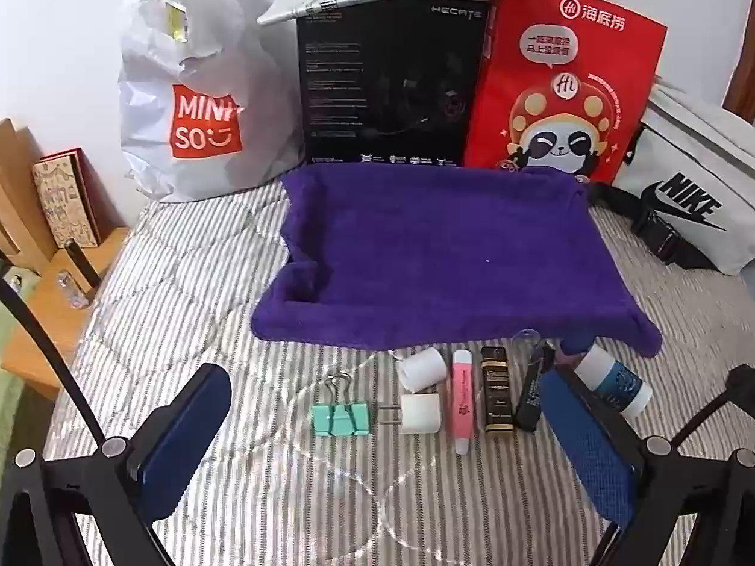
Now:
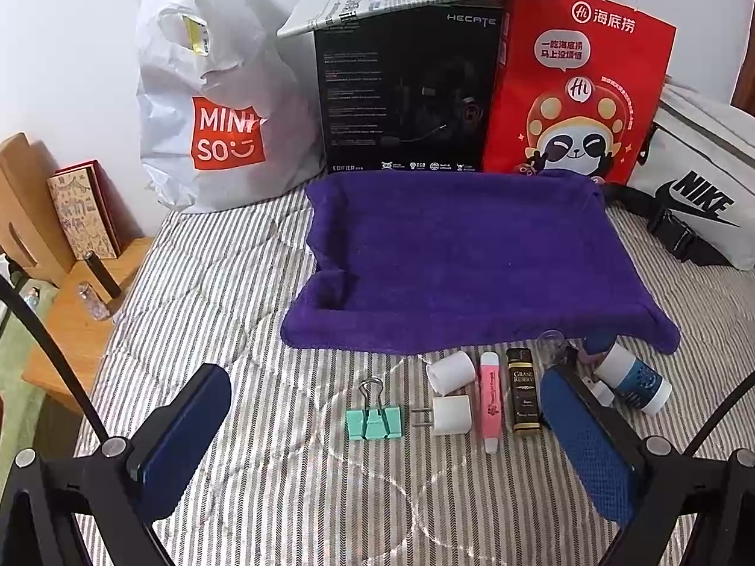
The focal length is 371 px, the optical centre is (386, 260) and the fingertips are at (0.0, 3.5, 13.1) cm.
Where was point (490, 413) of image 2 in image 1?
[461, 412]
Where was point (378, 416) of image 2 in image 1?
[344, 413]
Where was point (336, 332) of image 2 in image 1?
[307, 325]
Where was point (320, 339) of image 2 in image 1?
[291, 332]
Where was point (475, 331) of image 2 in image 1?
[450, 328]
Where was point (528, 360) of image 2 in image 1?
[503, 359]
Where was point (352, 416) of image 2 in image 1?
[319, 411]
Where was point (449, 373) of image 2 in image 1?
[420, 370]
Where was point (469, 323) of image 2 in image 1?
[444, 320]
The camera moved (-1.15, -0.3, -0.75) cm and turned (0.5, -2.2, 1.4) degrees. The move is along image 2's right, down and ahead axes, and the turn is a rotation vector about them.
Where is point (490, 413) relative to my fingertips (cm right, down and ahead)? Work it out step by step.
Same point in image 1: (461, 412)
Lens distortion: too large to triangulate
Depth ≈ 26.7 cm
Right of the camera ≈ 8.2 cm
Down from the camera ≈ 12.1 cm
From the fingertips = (right, down, depth) - fingertips = (8.2, 12.1, 26.7) - (0.0, 3.5, 13.1) = (8.2, 8.6, 13.6) cm
If I closed now, would that point be between the fingertips? no
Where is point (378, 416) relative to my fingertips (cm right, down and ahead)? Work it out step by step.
Same point in image 1: (344, 413)
Lens distortion: too large to triangulate
Depth ≈ 26.4 cm
Right of the camera ≈ -0.6 cm
Down from the camera ≈ 11.9 cm
From the fingertips = (right, down, depth) - fingertips = (-0.6, 11.9, 26.4) - (0.0, 3.5, 13.1) = (-0.6, 8.4, 13.3) cm
If I closed now, would that point be between the fingertips? no
